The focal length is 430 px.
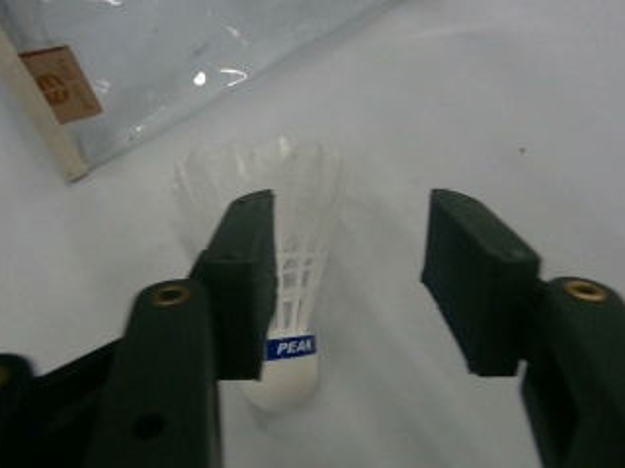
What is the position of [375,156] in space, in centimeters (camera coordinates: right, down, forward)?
(2.8, -3.4, 18.5)

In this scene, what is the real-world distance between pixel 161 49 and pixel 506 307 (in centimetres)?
22.9

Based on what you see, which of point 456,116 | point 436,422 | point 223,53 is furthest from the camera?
point 223,53

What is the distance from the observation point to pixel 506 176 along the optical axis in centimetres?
17.3

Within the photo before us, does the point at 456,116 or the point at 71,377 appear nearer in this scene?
the point at 71,377

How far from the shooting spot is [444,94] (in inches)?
7.73

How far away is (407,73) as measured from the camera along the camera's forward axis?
0.673 feet

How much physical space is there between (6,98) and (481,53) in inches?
9.82

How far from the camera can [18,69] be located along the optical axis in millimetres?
155

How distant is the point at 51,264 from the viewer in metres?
0.181

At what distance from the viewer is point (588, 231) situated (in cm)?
15.8

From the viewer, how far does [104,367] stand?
6.9cm

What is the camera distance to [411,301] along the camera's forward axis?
0.155 m

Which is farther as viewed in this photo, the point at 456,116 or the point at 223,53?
the point at 223,53

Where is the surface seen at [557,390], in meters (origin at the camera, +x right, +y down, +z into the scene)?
(0.038, 0.025, 0.065)

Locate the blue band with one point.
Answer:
(288, 346)

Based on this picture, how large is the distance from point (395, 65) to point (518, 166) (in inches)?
3.10

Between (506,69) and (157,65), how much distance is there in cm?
17.9
